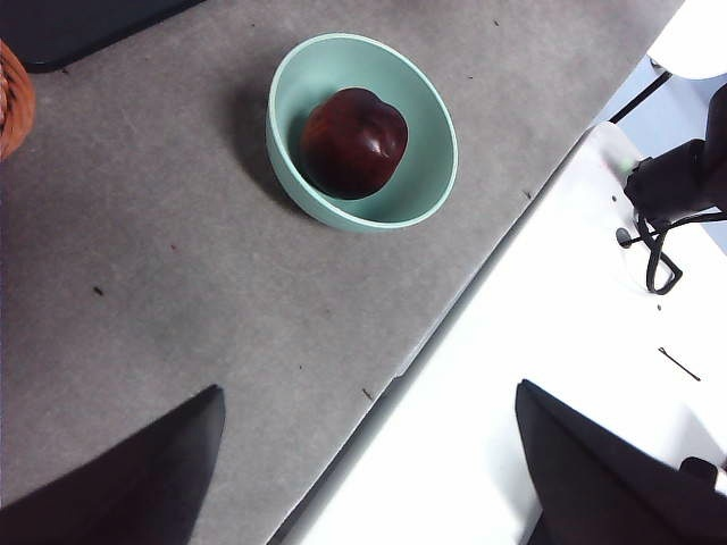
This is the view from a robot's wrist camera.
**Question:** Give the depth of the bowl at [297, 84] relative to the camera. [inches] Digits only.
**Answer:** 12.2

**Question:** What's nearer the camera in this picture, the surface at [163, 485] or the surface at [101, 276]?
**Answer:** surface at [163, 485]

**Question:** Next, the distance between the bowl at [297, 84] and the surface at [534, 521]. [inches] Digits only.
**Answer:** 12.7

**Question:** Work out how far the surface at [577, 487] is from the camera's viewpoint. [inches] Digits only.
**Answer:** 3.6

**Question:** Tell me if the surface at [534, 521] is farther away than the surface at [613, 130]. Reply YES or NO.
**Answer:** NO

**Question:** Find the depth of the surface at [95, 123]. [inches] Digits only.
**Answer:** 11.0

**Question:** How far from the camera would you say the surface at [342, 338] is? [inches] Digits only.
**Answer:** 12.5

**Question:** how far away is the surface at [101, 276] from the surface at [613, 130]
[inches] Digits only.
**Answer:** 18.2

